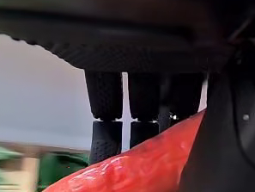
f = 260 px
Estimate the distance between the camera and the spot at pixel (119, 53). Report lengths in cm.
~8 cm.
Estimate the distance between the camera and the spot at pixel (113, 150). Report lengths in cm.
~14 cm.
Estimate the distance between the camera and the spot at pixel (101, 19). Report lengths in cm.
~5 cm.
Estimate the distance between the camera and the spot at pixel (105, 89). Report lengths in cm.
~13 cm.
Estimate the distance between the camera and the spot at pixel (65, 46). Report lengths in cm.
~7 cm.
